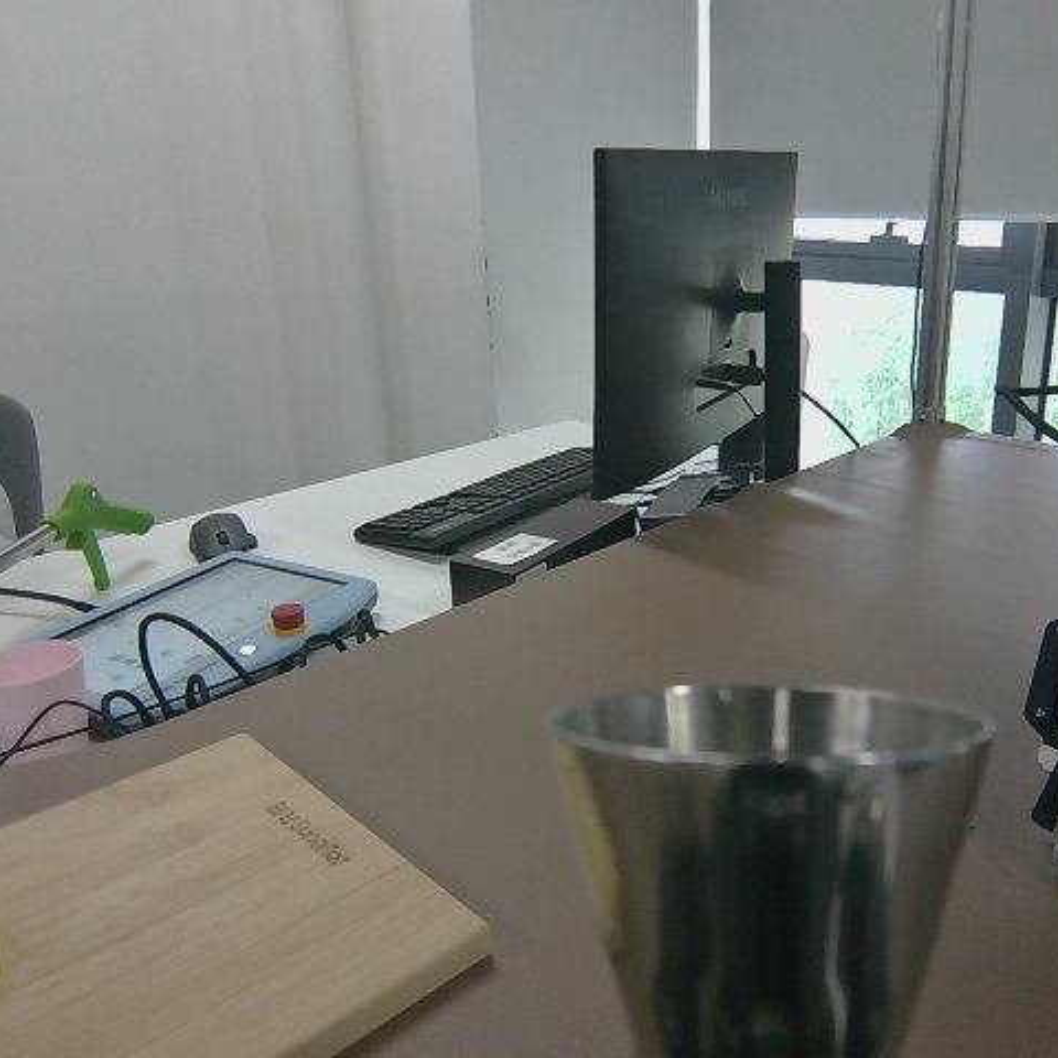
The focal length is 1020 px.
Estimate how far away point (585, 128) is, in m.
2.442
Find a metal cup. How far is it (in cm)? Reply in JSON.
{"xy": [768, 832], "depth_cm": 16.2}
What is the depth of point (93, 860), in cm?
49.1
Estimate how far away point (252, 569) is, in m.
1.085
